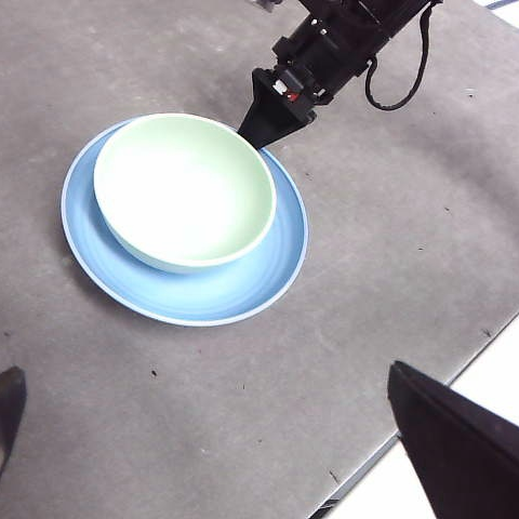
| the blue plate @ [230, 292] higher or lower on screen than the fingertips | Higher. |
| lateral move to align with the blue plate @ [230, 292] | Right by 18 millimetres. |
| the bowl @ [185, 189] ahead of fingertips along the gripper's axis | 351 millimetres. |
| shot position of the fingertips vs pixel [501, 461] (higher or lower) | Higher. |
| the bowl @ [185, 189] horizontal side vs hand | Left. |
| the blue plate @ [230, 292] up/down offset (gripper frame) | Down by 107 millimetres. |
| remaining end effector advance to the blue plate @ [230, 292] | 289 millimetres. |
